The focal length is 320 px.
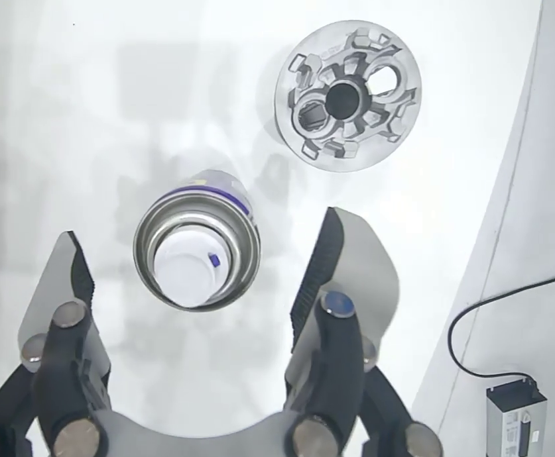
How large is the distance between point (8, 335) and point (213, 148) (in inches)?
8.03

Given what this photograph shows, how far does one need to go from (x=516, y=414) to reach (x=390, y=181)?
981 millimetres

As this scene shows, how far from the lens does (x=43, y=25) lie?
152mm

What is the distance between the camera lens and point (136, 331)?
0.704ft

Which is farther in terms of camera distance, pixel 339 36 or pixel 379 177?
pixel 379 177

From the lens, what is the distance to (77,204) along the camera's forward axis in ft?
0.60

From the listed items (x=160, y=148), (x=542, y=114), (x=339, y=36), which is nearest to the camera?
(x=339, y=36)

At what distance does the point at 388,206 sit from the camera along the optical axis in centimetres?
20.3

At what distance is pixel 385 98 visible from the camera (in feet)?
0.45

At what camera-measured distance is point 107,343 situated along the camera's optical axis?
0.22 meters

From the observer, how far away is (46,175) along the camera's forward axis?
17.6 centimetres

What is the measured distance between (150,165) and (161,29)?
0.252 feet

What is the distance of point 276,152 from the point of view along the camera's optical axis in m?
0.19

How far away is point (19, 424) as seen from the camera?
0.07m

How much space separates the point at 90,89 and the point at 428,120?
7.63 inches

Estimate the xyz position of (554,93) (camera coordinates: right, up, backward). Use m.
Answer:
(0.594, 0.289, -0.743)

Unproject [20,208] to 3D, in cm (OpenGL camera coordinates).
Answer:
(-16.5, 1.1, -18.0)

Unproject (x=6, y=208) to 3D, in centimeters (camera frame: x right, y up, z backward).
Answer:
(-17.5, 1.1, -17.9)

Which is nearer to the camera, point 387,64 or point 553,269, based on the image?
point 387,64

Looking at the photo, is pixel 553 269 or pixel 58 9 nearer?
pixel 58 9

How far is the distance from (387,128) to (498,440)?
1088 millimetres

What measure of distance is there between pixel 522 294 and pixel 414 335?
803mm

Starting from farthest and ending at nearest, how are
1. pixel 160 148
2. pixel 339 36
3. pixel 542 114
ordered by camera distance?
pixel 542 114
pixel 160 148
pixel 339 36
